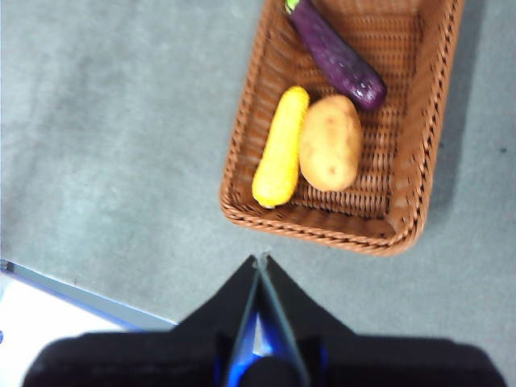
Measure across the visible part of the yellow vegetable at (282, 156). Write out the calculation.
Physical size ≈ 12.9 cm
Edges: (266, 207), (304, 90)
Size in pixels = √((304 - 266)² + (207 - 90)²) = 123 px
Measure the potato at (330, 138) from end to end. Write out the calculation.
Physical size ≈ 8.9 cm
Edges: (330, 96), (330, 190)
Size in pixels = 190 - 96 = 94 px
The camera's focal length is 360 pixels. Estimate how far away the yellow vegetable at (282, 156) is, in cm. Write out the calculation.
Depth = focal length · physical size / size in pixels = 360 · 12.9 / 123 = 37.8 cm
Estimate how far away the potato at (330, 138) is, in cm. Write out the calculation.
Depth = focal length · physical size / size in pixels = 360 · 8.9 / 94 = 34.1 cm
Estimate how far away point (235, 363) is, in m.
0.08
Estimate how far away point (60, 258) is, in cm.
51.6
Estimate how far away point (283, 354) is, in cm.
8.6
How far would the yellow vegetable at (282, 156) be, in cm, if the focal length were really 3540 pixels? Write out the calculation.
Depth = focal length · physical size / size in pixels = 3540 · 12.9 / 123 = 371.3 cm
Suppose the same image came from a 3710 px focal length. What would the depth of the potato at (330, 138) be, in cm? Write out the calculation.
Depth = focal length · physical size / size in pixels = 3710 · 8.9 / 94 = 351.3 cm
